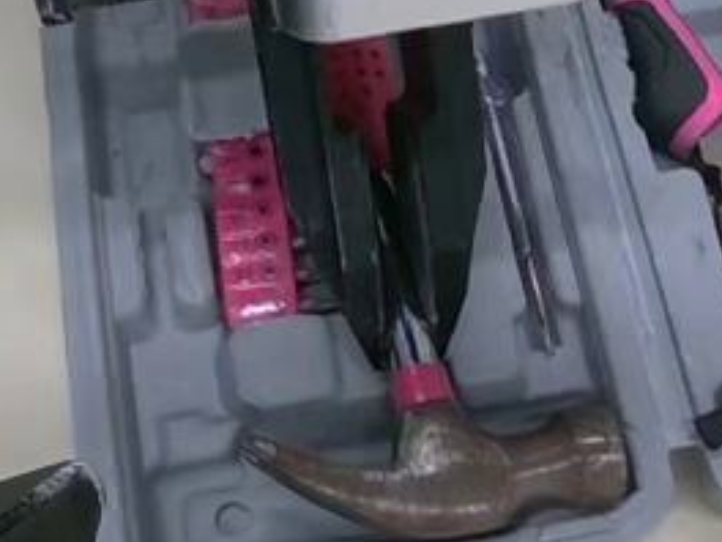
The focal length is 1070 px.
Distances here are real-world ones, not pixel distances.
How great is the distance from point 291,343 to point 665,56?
0.111 metres

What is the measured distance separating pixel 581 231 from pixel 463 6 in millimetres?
113

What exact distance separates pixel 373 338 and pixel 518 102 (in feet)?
0.239

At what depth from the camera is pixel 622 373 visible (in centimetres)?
22.0

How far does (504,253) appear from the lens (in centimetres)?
23.7

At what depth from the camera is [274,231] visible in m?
0.240

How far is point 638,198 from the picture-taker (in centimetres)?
23.8

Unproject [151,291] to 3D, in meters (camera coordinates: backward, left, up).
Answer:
(-0.239, 0.046, -0.005)

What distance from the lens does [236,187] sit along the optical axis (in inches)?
9.66

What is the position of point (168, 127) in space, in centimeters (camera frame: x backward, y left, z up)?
(-26.8, 4.7, 3.4)

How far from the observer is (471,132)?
208 millimetres

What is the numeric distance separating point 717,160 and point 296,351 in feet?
0.346

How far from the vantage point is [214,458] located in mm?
229

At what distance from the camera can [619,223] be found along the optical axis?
23.7 cm

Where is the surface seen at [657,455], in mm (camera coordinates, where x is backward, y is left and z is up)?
(-213, -60, -38)

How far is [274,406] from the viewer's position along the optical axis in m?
0.222

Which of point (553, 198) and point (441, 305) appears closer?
point (441, 305)
